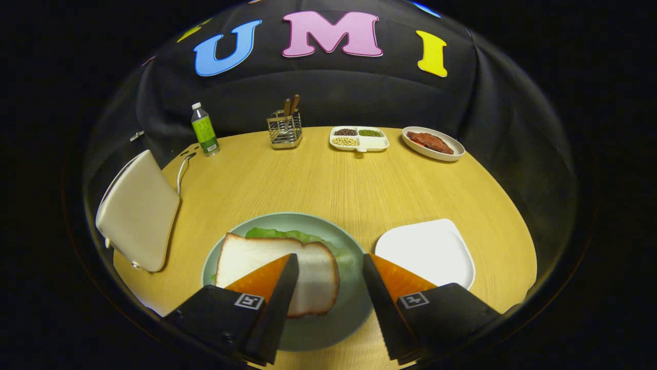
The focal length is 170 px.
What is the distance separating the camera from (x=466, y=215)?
235 millimetres

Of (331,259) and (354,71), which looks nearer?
(331,259)

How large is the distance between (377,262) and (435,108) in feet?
2.340

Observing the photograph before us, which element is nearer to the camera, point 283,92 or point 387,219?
point 387,219

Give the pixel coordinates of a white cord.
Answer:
(179, 180)

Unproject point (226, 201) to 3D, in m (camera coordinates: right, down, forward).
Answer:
(-0.203, 0.020, 0.273)

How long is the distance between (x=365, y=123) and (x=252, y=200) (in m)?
0.518

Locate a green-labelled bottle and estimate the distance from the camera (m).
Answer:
(205, 129), 0.382 m

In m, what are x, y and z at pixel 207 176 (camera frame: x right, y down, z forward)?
(-0.322, -0.045, 0.343)

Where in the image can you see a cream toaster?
(138, 210)

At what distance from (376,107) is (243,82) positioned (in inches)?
20.27

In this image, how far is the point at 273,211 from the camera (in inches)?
10.07

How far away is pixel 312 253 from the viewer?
0.536 feet

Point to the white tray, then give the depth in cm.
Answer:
[426, 252], 19.0 cm

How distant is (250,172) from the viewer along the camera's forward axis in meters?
0.346

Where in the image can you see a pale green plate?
(339, 318)

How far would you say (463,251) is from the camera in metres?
0.175

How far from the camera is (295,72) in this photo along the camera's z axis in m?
0.425

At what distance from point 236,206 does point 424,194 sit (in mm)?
344

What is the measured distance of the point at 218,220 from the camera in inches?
9.28

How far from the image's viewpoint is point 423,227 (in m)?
0.218

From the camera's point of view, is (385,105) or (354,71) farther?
(385,105)
